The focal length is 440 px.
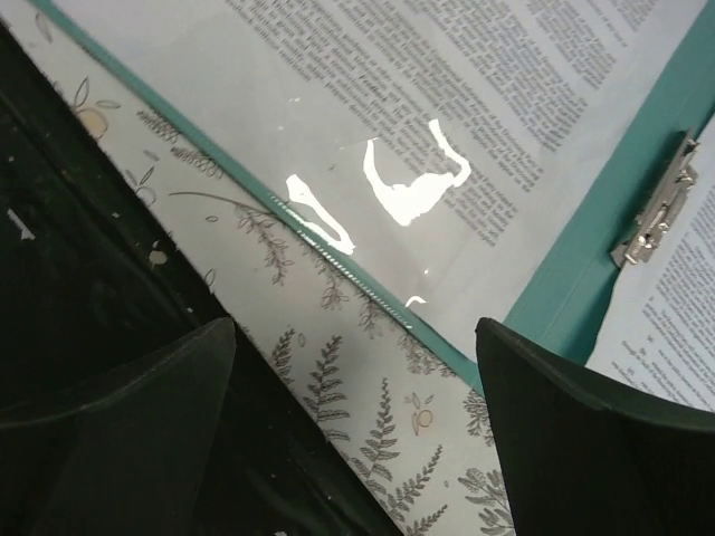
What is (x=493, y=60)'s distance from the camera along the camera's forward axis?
0.687 feet

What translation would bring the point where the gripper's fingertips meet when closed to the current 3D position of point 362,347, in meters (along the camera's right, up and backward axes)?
(0.003, -0.012, -0.035)

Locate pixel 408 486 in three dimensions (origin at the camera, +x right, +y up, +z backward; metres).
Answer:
(0.022, -0.094, -0.192)

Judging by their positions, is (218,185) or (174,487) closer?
(174,487)

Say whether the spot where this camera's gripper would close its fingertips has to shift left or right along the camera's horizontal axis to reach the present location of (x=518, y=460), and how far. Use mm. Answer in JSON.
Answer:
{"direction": "right", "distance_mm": 42}

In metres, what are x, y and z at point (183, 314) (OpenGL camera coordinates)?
(-0.064, -0.015, -0.161)

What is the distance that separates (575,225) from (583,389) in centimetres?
16.4

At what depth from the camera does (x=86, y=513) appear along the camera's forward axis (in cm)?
7.0

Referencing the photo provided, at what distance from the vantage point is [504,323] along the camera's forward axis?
0.688ft

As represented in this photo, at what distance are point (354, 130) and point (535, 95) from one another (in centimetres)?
10.2

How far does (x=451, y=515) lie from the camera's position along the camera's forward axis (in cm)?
20.0

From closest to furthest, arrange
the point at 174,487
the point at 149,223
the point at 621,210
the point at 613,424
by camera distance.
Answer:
the point at 613,424
the point at 174,487
the point at 149,223
the point at 621,210

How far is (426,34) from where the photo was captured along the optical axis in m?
0.196

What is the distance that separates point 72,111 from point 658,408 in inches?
7.27

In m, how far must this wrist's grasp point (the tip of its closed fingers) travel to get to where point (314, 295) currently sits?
0.034

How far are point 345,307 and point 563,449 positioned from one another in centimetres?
10.8

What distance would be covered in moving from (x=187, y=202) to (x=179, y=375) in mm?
77

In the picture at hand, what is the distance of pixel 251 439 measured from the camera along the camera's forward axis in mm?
170

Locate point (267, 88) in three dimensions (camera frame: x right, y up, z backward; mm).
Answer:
(-35, 72, -170)

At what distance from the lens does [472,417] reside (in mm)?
204

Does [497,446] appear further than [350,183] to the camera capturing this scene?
No

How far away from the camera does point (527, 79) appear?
0.217 metres

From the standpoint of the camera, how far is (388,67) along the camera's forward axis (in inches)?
7.44

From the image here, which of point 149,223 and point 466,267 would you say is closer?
point 149,223

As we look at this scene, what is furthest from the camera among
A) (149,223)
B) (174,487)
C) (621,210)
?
(621,210)

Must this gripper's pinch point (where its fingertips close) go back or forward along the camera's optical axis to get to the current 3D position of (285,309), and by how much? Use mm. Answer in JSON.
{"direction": "forward", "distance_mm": 23}

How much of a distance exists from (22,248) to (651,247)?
0.978ft
